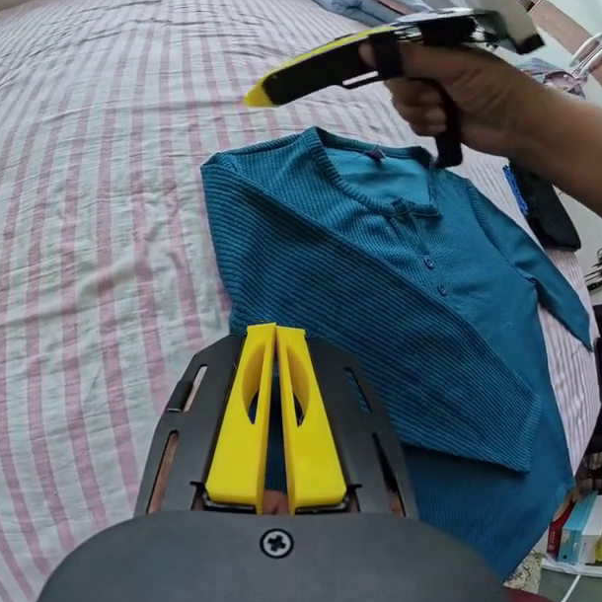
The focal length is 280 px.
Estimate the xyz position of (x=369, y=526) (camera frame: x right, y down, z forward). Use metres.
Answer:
(0.016, 0.047, 0.046)

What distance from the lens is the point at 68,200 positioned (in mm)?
214

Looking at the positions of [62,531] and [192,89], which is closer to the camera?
[62,531]

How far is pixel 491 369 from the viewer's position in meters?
0.324

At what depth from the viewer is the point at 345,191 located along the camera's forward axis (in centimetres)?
32.5

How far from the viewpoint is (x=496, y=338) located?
1.147ft

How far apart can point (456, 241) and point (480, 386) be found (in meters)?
0.219

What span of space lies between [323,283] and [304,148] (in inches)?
7.16

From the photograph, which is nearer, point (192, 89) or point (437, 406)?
point (437, 406)

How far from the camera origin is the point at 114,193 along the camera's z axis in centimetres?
23.8

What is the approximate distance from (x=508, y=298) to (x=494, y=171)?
1.515 ft

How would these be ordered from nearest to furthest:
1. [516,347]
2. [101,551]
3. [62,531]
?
1. [101,551]
2. [62,531]
3. [516,347]

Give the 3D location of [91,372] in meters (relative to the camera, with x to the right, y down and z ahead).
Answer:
(-0.167, 0.055, 0.176)

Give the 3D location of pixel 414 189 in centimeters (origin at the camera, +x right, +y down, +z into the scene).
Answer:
(17.9, -17.3, 39.8)

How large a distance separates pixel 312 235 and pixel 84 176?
26.1 cm

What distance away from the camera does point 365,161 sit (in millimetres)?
372

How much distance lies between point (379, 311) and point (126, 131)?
369 millimetres

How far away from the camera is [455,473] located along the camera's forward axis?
25.3 centimetres

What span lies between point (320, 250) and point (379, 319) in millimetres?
91

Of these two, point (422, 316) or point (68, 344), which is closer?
point (68, 344)

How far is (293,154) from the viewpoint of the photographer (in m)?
0.322

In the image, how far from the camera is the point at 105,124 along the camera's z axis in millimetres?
258

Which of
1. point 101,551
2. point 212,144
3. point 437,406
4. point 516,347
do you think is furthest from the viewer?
point 516,347
